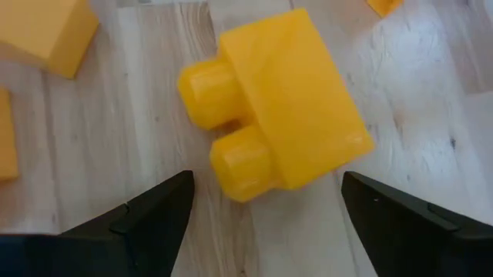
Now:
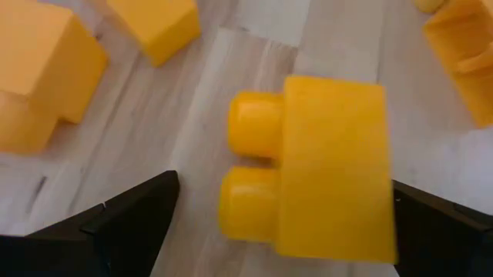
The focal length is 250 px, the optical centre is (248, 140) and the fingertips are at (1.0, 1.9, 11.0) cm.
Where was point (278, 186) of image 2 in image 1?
[261, 135]
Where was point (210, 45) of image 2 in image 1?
[118, 31]
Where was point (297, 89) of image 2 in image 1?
[235, 43]
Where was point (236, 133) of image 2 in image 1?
[199, 110]
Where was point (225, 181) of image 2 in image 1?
[215, 156]
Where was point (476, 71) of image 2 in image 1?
out of view
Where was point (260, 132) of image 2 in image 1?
[221, 97]
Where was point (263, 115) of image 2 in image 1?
[216, 82]
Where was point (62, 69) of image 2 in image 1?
out of view
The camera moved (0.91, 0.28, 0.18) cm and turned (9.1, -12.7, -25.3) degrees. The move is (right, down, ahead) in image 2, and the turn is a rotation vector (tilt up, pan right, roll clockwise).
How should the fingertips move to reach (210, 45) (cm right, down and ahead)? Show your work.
In image 1: (118, 31)
Lens distortion: small
Corrected for the turn = (118, 31) rotated by (-9.1, 12.7, 25.3) degrees = (228, 52)
Shift in x = 228 - 210 = 18 px
Pixels from centre = 228 - 248 = -20 px
Depth = (focal length × move right - pixels from centre × move ahead) / shift = (250 × 0.91 - (-20) × 0.18) / 18 = (227.5 - (-3.6)) / 18 = 231.1 / 18 = 12.8 cm
Right of the camera = (x - centre x) × depth / focal length = (210 - 248) × 12.8 / 250 = -1.9 cm
Down from the camera = (y - centre y) × depth / focal length = (45 - 140) × 12.8 / 250 = -4.9 cm
Offset = (right, down, depth) - fingertips = (-1.9, -4.9, 12.8) - (1.0, 1.9, 11.0) = (-2.9, -6.8, 1.8) cm
Is that point where the fingertips would close? no
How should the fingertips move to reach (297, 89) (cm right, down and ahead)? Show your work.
In image 1: (235, 43)
Lens distortion: small
Corrected for the turn = (235, 43) rotated by (-9.1, 12.7, 25.3) degrees = (322, 99)
Shift in x = 322 - 297 = 25 px
Pixels from centre = 322 - 248 = 74 px
Depth = (focal length × move right - pixels from centre × move ahead) / shift = (250 × 0.91 - 74 × 0.18) / 25 = (227.5 - 13.32) / 25 = 214.18 / 25 = 8.6 cm
Right of the camera = (x - centre x) × depth / focal length = (297 - 248) × 8.6 / 250 = 1.7 cm
Down from the camera = (y - centre y) × depth / focal length = (89 - 140) × 8.6 / 250 = -1.8 cm
Offset = (right, down, depth) - fingertips = (1.7, -1.8, 8.6) - (1.0, 1.9, 11.0) = (0.7, -3.7, -2.4) cm
Is that point where the fingertips would close? no
